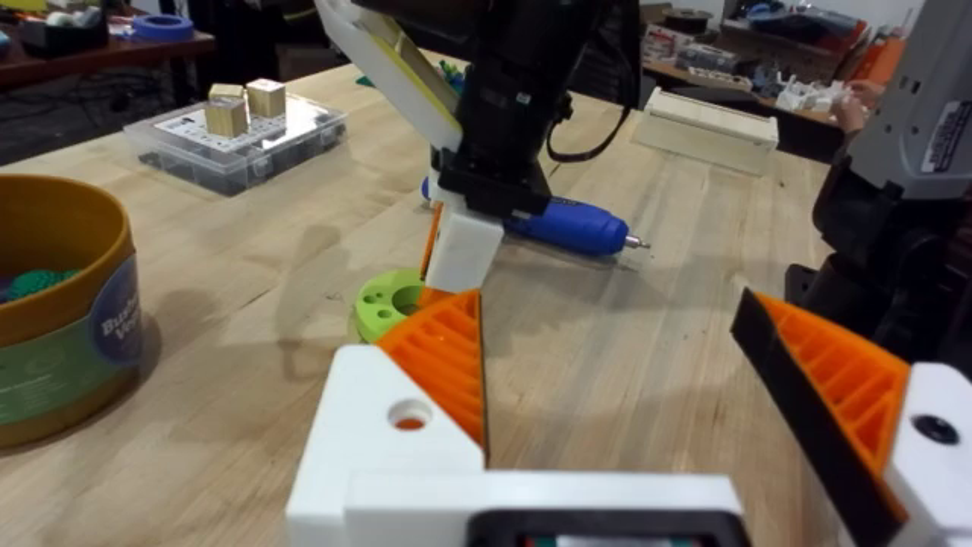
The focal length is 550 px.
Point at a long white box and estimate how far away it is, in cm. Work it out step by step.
Pixel: (714, 131)
Opposite edges: (642, 113), (773, 150)
Span in the image = √((773 − 642)² + (150 − 113)²) = 136 px
Real span ≈ 20.0 cm
Distance = focal length × real span ÷ span in the image = 550 × 20.0 ÷ 136 = 80.9 cm
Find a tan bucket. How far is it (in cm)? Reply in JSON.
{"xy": [61, 325], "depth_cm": 26.4}
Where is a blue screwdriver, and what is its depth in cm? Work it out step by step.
Pixel: (561, 227)
Opposite edges: (565, 250), (580, 202)
Span in the image = √((580 − 565)² + (250 − 202)²) = 50 px
Real span ≈ 4.8 cm
Distance = focal length × real span ÷ span in the image = 550 × 4.8 ÷ 50 = 52.8 cm
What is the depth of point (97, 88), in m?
2.585
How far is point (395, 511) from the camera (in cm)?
8.2
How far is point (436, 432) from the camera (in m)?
0.103
